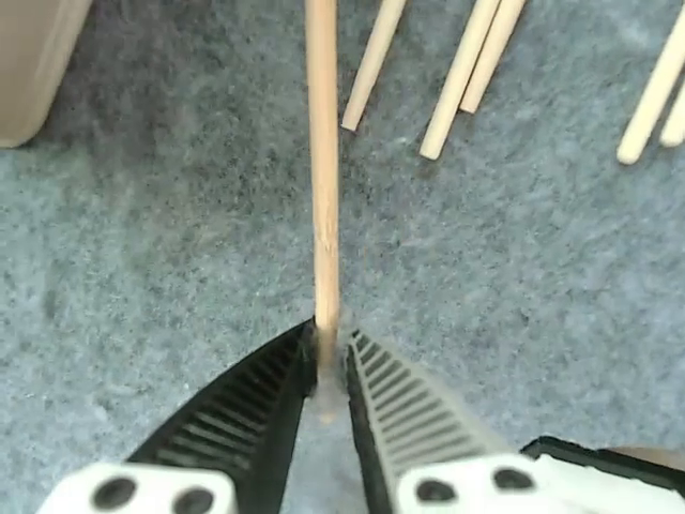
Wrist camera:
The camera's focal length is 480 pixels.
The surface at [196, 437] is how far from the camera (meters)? 0.088 meters
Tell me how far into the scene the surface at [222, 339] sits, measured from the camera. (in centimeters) 16.2 centimeters
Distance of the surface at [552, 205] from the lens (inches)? 5.4 inches
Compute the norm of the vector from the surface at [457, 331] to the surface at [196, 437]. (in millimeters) 90 millimeters
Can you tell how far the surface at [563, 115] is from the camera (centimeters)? 12.9 centimeters
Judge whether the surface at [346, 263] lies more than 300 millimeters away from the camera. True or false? false
